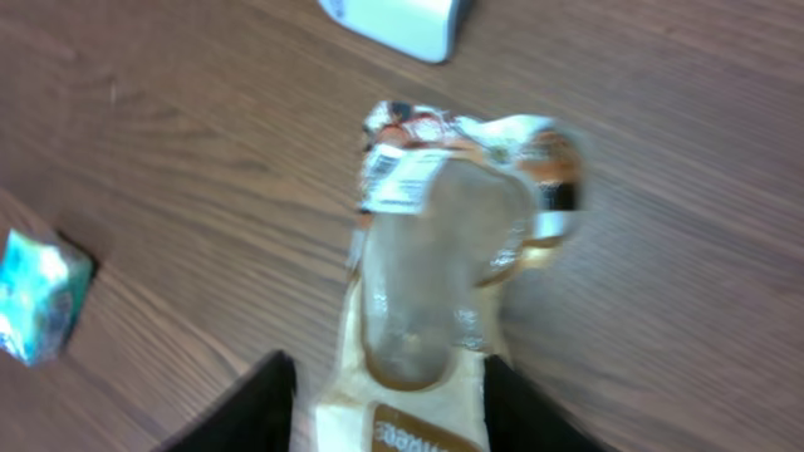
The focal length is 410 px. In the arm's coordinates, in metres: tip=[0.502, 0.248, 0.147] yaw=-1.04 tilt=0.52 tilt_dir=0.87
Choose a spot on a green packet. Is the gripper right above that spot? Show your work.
Green packet: at (45, 270)
Where the gripper would land: (447, 297)
Error right in the image ≈ -0.258 m
Error up in the image ≈ 0.013 m
Image right, in the arm's axes = (cos(yaw), sin(yaw)) = (cos(-1.04), sin(-1.04)) = (0.506, -0.862)
Image up, in the arm's axes = (-sin(yaw), cos(yaw)) = (0.862, 0.506)
Move = error right × image right + error up × image up = -0.258 × (0.506, -0.862) + 0.013 × (0.862, 0.506) = (-0.119, 0.229) m
Target = tip + move = (0.502, 0.248) + (-0.119, 0.229) = (0.383, 0.477) m
Distance to move = √((-0.119)² + 0.229²) = 0.258 m
Lined up (within 0.02 m)? 0.258 ≥ 0.02, so no
